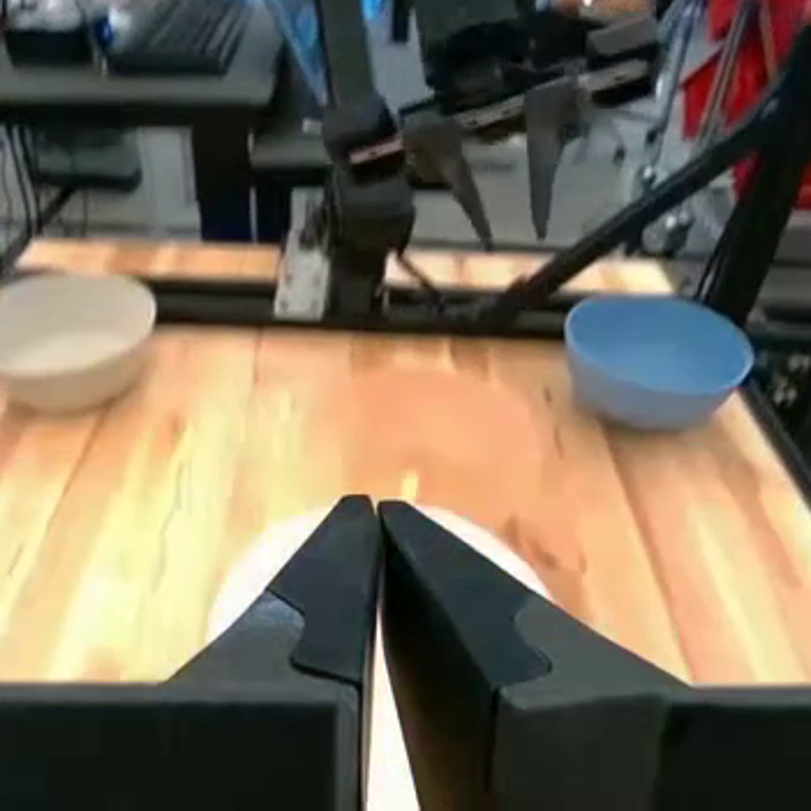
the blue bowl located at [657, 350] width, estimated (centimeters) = 15
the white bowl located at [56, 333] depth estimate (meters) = 0.72
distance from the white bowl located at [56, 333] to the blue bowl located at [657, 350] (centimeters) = 57
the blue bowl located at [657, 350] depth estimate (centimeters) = 69
